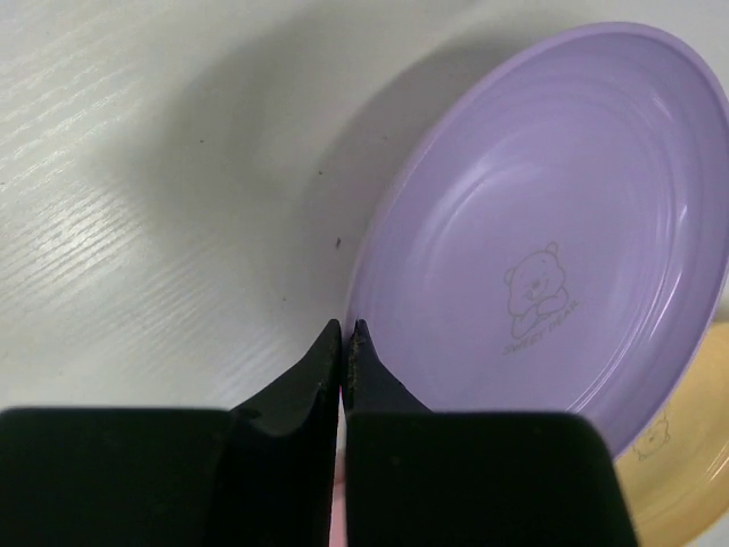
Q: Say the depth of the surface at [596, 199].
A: around 17.8 cm
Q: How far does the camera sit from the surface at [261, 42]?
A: around 16.5 cm
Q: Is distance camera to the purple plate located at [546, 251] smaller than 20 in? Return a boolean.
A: true
